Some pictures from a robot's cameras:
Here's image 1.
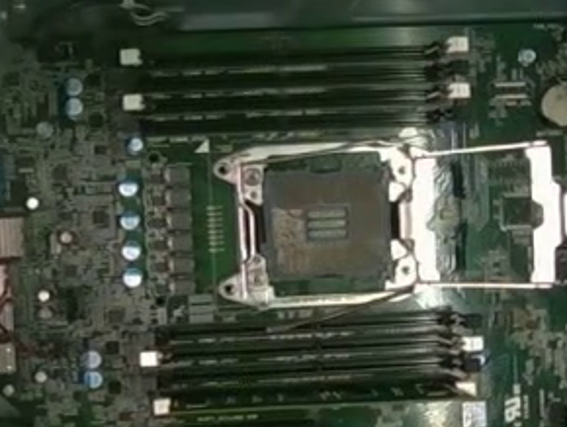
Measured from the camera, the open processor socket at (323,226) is 36.3 cm away.
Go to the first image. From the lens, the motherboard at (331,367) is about 36.2 cm away.
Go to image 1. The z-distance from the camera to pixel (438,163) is 37.2 cm.
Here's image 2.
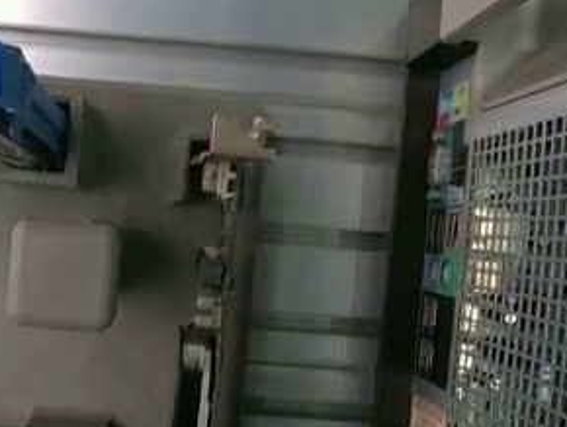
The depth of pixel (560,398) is 22.8 cm.
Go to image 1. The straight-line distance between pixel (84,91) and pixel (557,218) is 21.0 cm.
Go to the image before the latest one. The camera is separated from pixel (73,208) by 34.5 cm.
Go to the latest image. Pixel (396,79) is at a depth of 36.6 cm.
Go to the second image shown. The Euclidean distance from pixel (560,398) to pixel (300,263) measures 15.0 cm.
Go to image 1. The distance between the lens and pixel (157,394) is 34.5 cm.
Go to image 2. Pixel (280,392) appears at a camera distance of 35.4 cm.
